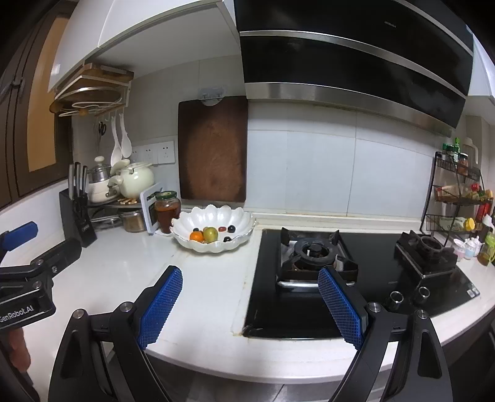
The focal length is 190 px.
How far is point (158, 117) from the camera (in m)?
0.652
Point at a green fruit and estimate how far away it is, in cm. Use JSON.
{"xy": [210, 233], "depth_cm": 58.7}
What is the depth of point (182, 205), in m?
0.793
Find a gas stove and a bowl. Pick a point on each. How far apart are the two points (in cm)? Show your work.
Gas stove: at (406, 272), depth ≈ 40.5 cm
Bowl: at (213, 216), depth ≈ 73.1 cm
Difference in the image plane ≈ 62.8 cm
Depth difference = 73.1 − 40.5 = 32.6 cm
Straight-line distance = √(difference in the image plane² + depth difference²) = √(62.8² + 32.6²) = 70.8 cm
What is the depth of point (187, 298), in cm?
38.5
